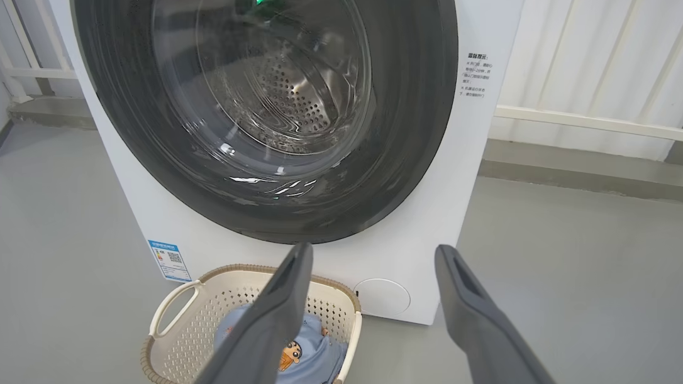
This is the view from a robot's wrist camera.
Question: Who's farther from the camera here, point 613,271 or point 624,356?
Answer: Point 613,271

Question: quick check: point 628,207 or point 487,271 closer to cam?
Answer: Point 487,271

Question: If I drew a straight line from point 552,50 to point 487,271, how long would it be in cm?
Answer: Around 86.6 cm

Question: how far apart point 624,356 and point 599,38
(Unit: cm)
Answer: Around 101.8 cm

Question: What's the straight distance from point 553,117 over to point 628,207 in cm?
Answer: Around 40.7 cm

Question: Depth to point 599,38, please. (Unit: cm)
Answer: Around 97.3 cm

